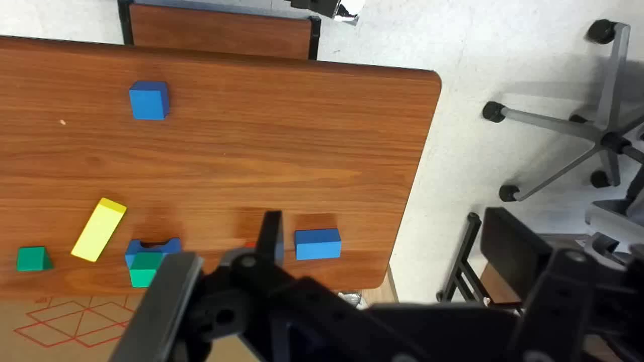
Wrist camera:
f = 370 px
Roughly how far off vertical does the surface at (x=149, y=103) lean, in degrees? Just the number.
88
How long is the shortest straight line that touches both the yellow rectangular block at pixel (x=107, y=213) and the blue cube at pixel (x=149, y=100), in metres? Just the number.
0.128
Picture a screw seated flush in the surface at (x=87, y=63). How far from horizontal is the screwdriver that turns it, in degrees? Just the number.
90
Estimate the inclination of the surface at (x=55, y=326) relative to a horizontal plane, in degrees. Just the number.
76
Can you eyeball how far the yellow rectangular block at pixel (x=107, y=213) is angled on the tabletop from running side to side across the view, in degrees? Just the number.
52
